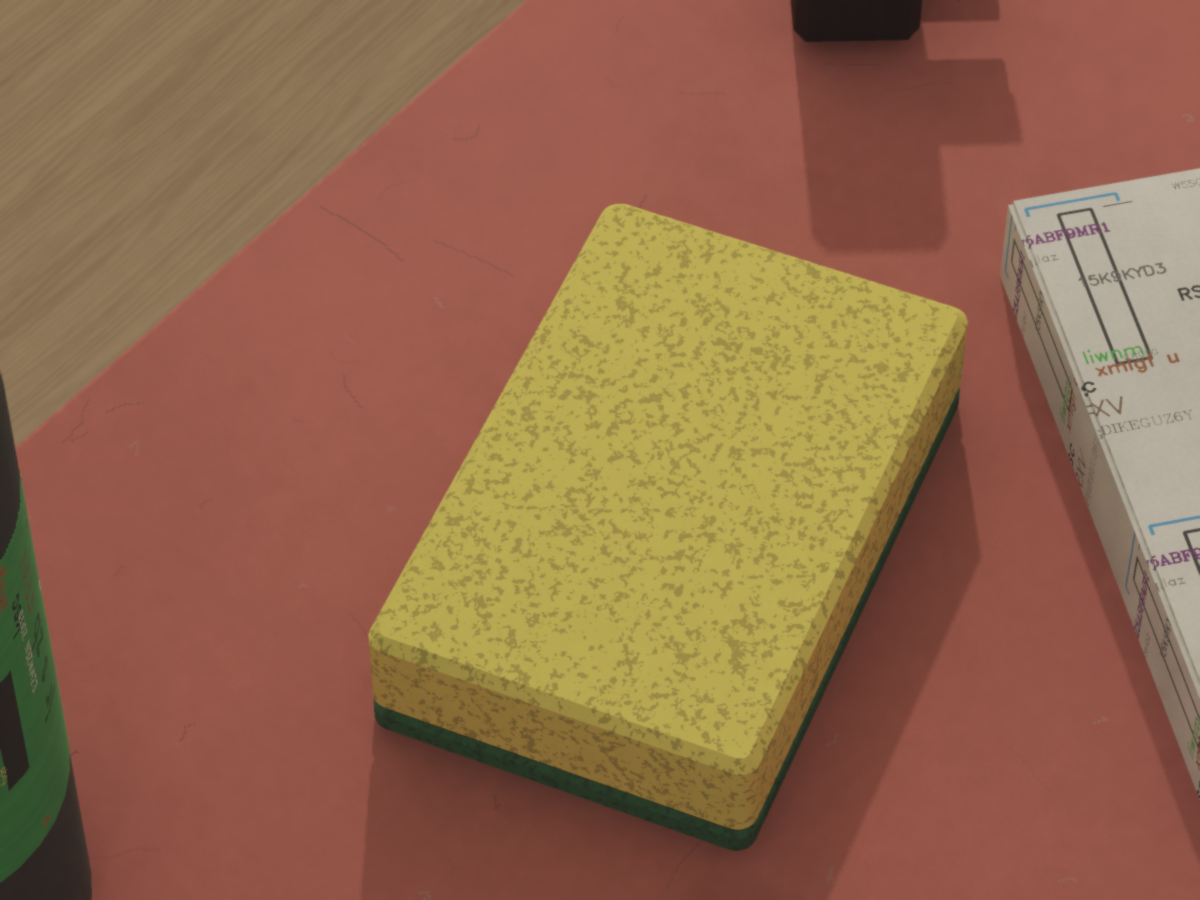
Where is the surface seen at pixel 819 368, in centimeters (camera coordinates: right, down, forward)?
(4.1, -1.5, 77.1)

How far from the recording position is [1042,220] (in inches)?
31.52

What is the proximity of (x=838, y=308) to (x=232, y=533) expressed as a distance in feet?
0.40

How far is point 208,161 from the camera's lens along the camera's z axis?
205.8 cm

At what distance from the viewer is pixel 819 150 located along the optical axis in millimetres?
842

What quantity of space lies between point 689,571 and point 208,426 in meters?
0.11

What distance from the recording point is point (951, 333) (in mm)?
777

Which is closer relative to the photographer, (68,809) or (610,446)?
(68,809)

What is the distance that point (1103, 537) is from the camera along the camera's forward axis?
778 mm

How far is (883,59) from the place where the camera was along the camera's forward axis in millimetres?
858

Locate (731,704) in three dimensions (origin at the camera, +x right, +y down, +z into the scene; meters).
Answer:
(0.023, 0.045, 0.724)

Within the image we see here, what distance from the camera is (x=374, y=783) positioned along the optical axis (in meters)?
0.75

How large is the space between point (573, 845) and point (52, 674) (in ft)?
0.36

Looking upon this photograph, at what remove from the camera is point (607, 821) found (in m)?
0.74

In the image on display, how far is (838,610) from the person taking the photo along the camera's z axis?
745mm

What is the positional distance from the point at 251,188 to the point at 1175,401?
1.31 metres

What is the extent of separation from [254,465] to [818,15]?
0.509 feet

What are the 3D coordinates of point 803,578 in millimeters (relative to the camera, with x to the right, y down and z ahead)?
(37, 23, 741)

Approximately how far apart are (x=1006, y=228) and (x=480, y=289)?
0.343ft
